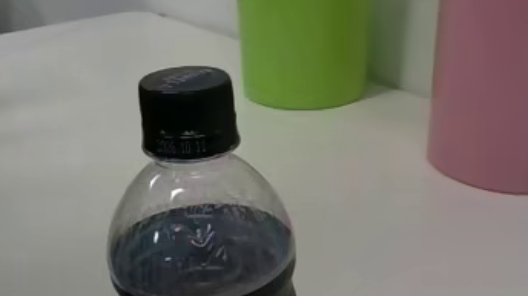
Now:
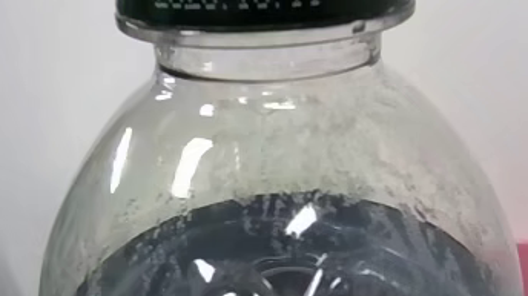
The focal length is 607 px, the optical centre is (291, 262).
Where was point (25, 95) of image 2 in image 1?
out of view
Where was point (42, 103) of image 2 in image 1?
out of view
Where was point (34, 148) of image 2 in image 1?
out of view
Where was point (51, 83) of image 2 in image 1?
out of view
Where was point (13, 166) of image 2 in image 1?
out of view
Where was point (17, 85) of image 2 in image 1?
out of view
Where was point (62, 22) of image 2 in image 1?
out of view
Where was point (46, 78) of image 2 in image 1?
out of view
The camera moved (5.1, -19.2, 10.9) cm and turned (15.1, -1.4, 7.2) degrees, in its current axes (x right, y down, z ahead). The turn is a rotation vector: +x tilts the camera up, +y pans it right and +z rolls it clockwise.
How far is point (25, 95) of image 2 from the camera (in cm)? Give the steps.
Match in image 1: out of view, so can't triangulate
Depth by eye ~ 105.5 cm
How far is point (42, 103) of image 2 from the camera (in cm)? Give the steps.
Match in image 1: out of view, so can't triangulate
Depth by eye ~ 101.1 cm
